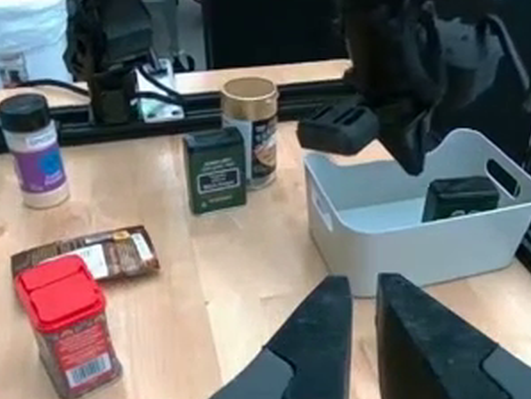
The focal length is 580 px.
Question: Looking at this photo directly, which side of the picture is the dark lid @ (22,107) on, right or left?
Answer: left

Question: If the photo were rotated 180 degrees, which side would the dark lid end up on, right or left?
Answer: right

